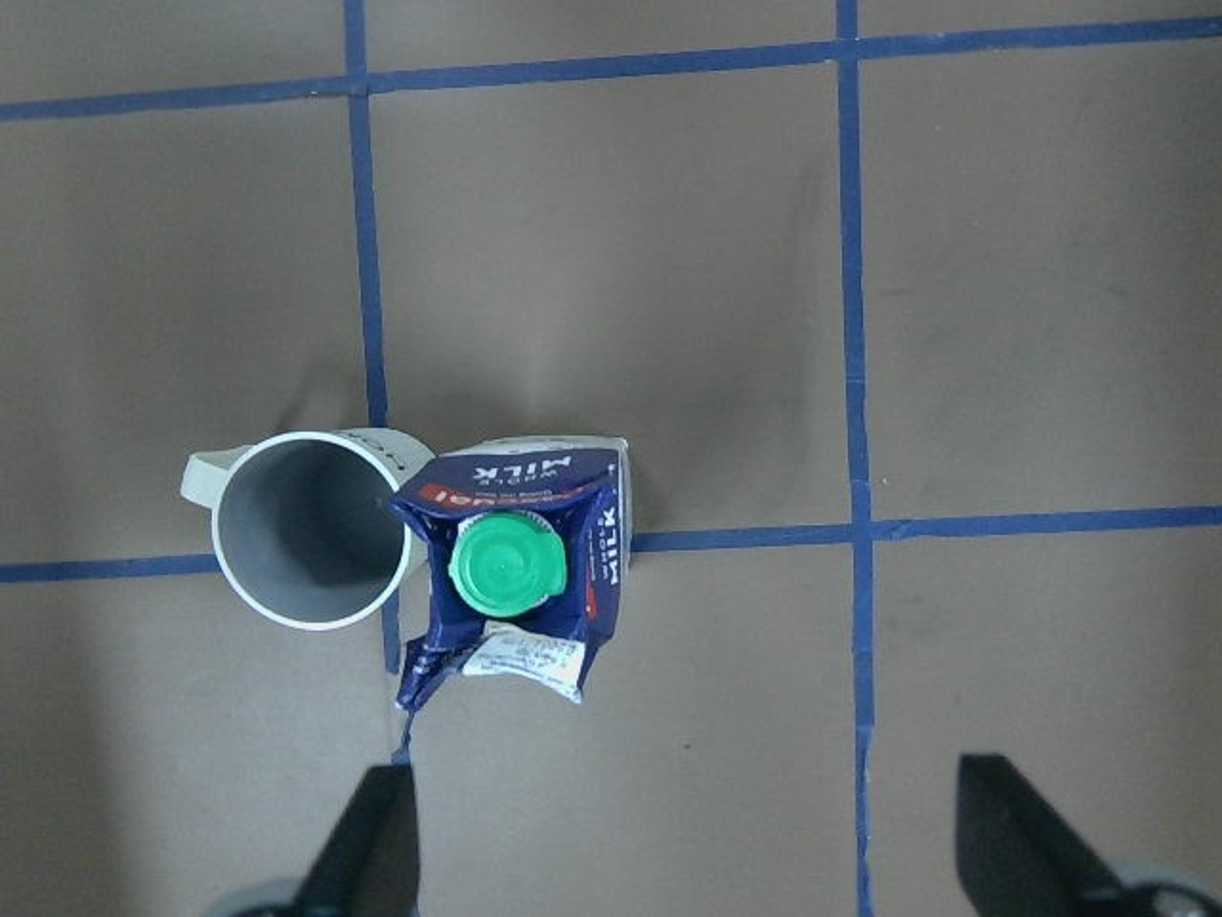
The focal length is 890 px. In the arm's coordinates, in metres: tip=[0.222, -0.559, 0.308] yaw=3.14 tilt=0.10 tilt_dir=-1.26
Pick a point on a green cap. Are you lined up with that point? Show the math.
Green cap: at (506, 564)
Where the gripper would land: (660, 563)
Offset right in the image ≈ -0.046 m
Offset up in the image ≈ 0.027 m
Image right, in the arm's axes = (cos(yaw), sin(yaw)) = (cos(3.14), sin(3.14)) = (-1.000, 0.002)
Image up, in the arm's axes = (-sin(yaw), cos(yaw)) = (-0.002, -1.000)
Move = offset right × image right + offset up × image up = -0.046 × (-1.000, 0.002) + 0.027 × (-0.002, -1.000) = (0.046, -0.027) m
Goal = tip + move = (0.222, -0.559) + (0.046, -0.027) = (0.268, -0.586) m
Length of the move = √(0.046² + (-0.027)²) = 0.053 m
Lined up (within 0.02 m)? 0.053 ≥ 0.02, so no
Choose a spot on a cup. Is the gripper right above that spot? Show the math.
Cup: at (312, 545)
Where the gripper would land: (660, 563)
Offset right in the image ≈ -0.172 m
Offset up in the image ≈ 0.016 m
Image right, in the arm's axes = (cos(yaw), sin(yaw)) = (cos(3.14), sin(3.14)) = (-1.000, 0.002)
Image up, in the arm's axes = (-sin(yaw), cos(yaw)) = (-0.002, -1.000)
Move = offset right × image right + offset up × image up = -0.172 × (-1.000, 0.002) + 0.016 × (-0.002, -1.000) = (0.172, -0.016) m
Goal = tip + move = (0.222, -0.559) + (0.172, -0.016) = (0.394, -0.575) m
Length of the move = √(0.172² + (-0.016)²) = 0.173 m
Lined up (within 0.02 m)? 0.173 ≥ 0.02, so no
